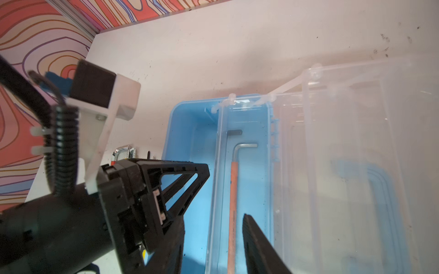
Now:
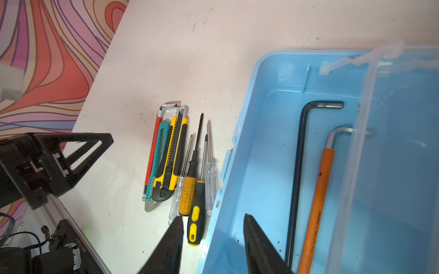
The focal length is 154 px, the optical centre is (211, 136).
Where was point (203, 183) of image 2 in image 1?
hidden
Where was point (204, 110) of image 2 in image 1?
[150, 148]
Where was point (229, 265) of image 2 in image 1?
out of view
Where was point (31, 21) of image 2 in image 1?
out of view
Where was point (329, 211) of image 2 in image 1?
[241, 209]
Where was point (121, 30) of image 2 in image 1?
hidden
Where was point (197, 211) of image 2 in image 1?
hidden
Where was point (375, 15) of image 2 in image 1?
[251, 66]
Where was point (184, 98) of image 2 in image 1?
[134, 141]
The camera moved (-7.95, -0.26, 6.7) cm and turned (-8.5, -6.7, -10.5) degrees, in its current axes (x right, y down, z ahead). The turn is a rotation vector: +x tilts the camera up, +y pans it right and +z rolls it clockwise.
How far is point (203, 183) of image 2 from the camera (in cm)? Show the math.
Same point in image 1: hidden, so can't triangulate
Depth by eye: about 24.1 cm
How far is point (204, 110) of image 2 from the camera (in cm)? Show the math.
Same point in image 1: (150, 148)
Lens distortion: small
Corrected for the turn = (150, 148) rotated by (8.5, 6.7, 10.5) degrees = (171, 116)
Disparity in x = 171 - 204 = -33 px
Pixels from centre = 171 - 211 = -40 px
Depth = (focal length * move right - pixels from centre * move ahead) / disparity = (154 * (-7.95) - (-40) * 6.7) / (-33) = (-1224.3 - (-268)) / (-33) = -956.3 / (-33) = 29.0 cm
